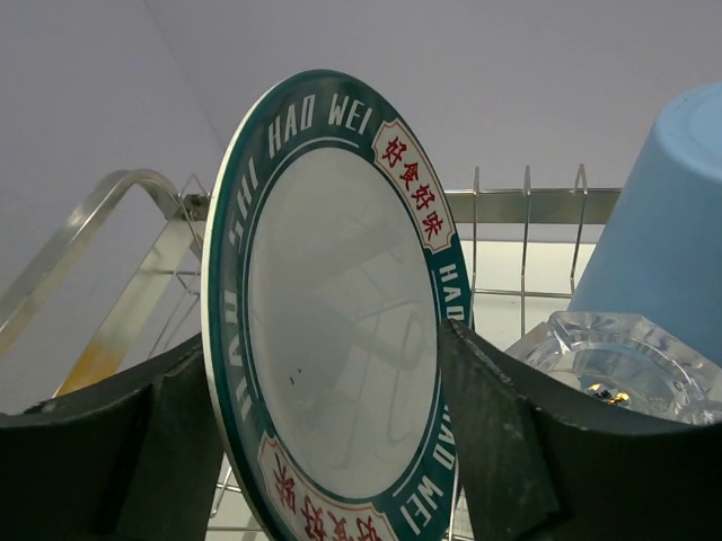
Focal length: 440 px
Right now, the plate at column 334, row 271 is 3.2 cm from the gripper tips.
